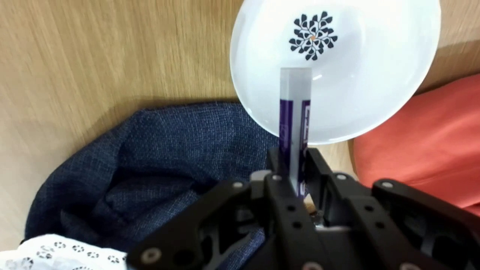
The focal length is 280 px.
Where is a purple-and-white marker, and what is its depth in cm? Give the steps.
Location: (296, 116)
Endpoints: (279, 131), (308, 132)
Size in pixels = √((308 − 279)² + (132 − 131)²) = 29 px
True size ≈ 1.6 cm
Distance from the camera = focal length × true size ÷ size in pixels = 280 × 1.6 ÷ 29 = 15.4 cm
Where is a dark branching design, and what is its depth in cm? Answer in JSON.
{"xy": [313, 37], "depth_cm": 24.2}
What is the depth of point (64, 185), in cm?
31.1
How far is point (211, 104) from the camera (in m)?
0.275
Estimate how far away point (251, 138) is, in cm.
29.4
